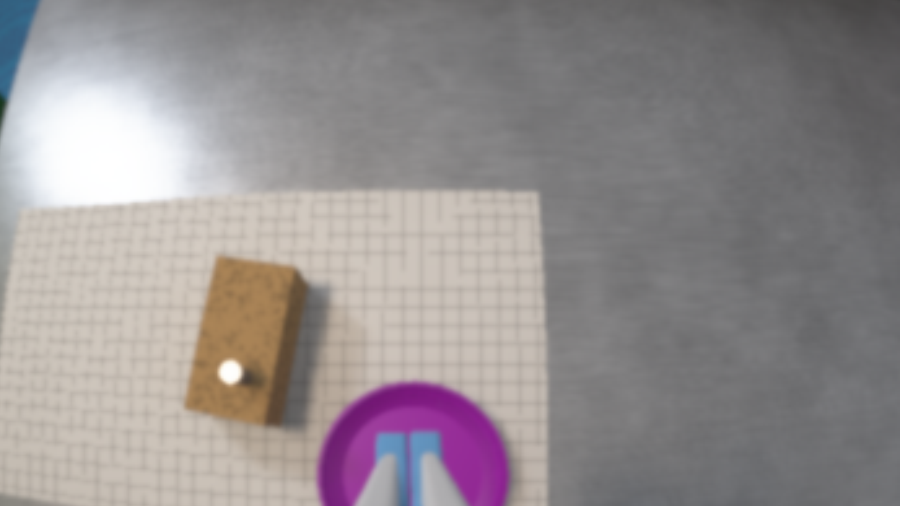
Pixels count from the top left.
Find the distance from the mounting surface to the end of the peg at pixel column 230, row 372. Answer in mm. 29 mm
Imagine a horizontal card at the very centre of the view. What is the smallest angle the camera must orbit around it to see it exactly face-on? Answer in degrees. 18°
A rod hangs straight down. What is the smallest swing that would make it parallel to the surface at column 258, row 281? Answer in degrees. 90°
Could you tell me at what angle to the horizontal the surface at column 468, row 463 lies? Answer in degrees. 2°
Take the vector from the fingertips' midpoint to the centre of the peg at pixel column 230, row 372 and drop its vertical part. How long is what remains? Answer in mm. 125 mm
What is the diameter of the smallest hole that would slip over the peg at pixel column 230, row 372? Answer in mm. 13 mm
